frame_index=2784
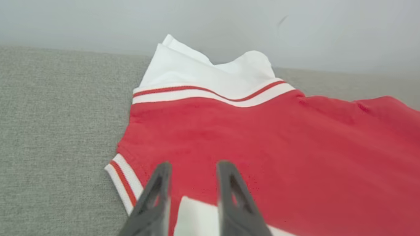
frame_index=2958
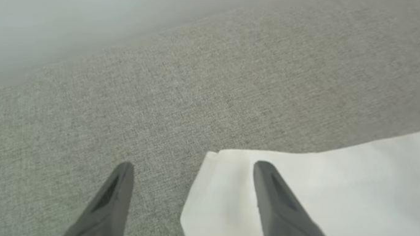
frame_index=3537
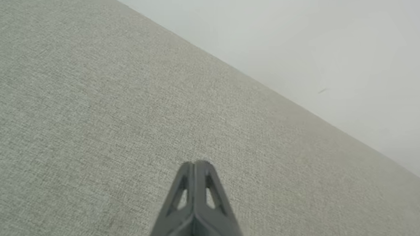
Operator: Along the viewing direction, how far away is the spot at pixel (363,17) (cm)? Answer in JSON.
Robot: {"answer_cm": 58.1}
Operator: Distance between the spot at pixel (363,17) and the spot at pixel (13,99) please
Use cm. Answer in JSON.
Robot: {"answer_cm": 59.2}
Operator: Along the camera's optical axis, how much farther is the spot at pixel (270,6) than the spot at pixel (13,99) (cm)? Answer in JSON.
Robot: {"answer_cm": 38.7}
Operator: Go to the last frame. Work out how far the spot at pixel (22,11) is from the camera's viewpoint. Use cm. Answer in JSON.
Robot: {"answer_cm": 28.2}
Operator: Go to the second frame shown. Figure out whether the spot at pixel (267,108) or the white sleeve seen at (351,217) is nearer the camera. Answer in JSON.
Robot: {"answer": "white sleeve seen at (351,217)"}
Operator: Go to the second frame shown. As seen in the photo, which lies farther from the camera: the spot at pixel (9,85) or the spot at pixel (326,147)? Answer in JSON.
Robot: {"answer": "spot at pixel (9,85)"}
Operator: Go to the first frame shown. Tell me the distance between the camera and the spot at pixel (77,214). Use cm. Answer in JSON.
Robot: {"answer_cm": 16.9}
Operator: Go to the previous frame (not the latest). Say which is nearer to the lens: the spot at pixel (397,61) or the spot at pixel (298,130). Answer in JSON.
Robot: {"answer": "spot at pixel (298,130)"}
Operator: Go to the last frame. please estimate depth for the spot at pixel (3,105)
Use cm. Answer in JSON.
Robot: {"answer_cm": 18.9}
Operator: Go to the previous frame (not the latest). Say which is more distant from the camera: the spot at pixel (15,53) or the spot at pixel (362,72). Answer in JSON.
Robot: {"answer": "spot at pixel (15,53)"}
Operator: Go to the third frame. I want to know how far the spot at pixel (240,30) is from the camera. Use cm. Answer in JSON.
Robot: {"answer_cm": 60.8}
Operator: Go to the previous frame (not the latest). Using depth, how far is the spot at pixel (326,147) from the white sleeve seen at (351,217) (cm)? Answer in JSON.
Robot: {"answer_cm": 3.7}
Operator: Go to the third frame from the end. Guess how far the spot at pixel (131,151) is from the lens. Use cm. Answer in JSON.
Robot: {"answer_cm": 20.5}
